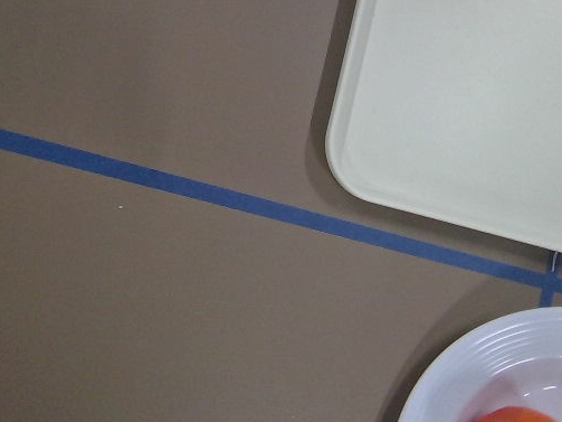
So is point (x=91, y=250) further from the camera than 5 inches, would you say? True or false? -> true
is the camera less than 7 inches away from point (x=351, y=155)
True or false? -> false
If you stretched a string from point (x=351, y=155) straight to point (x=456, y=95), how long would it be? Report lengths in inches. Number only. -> 3
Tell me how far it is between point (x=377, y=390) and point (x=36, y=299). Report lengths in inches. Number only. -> 8
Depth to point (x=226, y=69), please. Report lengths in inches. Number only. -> 11
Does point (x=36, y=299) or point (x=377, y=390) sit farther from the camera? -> point (x=377, y=390)
